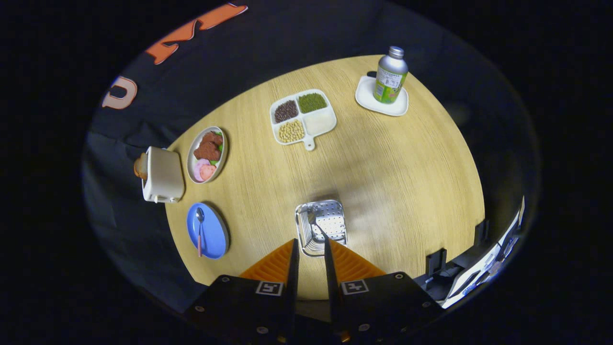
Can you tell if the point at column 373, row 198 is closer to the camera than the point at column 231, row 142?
yep

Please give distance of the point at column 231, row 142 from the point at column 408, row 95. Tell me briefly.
Somewhere around 54.2 cm.

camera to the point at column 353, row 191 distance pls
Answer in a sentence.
I'd estimate 32.0 cm.

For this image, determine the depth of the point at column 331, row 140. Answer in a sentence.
I'd say 34.6 cm.

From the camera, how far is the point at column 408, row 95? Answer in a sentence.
That's 31.0 cm.

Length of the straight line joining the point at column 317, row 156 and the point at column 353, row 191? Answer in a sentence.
It's about 11.9 cm.

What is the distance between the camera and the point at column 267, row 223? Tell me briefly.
Approximately 35.8 cm.

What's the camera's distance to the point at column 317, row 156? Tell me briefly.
Looks like 34.8 cm.

